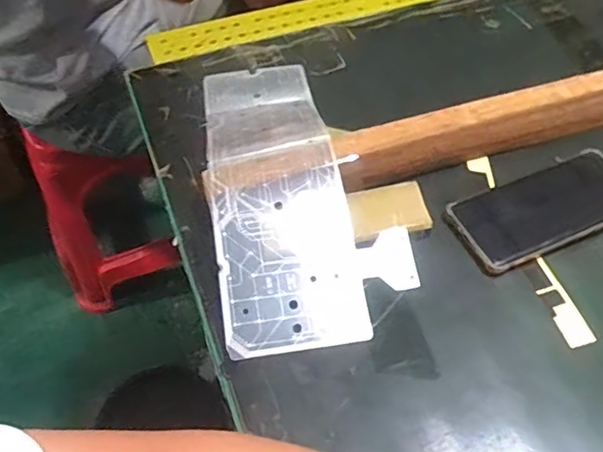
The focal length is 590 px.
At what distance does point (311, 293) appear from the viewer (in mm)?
463

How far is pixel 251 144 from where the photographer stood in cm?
55.2

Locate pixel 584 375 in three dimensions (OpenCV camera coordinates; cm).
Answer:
(20.7, 10.9, 43.2)

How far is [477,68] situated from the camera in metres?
0.741

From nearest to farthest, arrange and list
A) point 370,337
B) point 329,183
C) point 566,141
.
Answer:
point 370,337 → point 329,183 → point 566,141

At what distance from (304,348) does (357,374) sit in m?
0.045

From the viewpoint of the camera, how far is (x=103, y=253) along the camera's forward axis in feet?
4.051

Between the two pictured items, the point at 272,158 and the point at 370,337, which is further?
the point at 272,158

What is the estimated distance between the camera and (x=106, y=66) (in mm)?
905

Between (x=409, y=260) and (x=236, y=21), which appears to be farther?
(x=236, y=21)

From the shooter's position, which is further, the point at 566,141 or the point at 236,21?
the point at 236,21

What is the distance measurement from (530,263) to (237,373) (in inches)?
9.82

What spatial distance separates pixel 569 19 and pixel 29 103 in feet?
2.576

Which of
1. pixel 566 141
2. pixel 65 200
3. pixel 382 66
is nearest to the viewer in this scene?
pixel 566 141

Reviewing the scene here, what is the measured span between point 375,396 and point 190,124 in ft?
1.088

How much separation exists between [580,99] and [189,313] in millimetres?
990

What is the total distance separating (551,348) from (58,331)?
1.170 meters

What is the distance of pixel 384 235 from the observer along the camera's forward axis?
1.608 ft

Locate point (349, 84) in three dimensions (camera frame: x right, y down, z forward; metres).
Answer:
(0.060, -0.176, 0.738)

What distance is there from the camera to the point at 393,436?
1.329ft

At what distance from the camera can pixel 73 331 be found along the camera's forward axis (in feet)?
4.400

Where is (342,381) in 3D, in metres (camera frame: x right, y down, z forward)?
(0.030, 0.113, 0.427)

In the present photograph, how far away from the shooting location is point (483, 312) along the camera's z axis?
0.461 meters
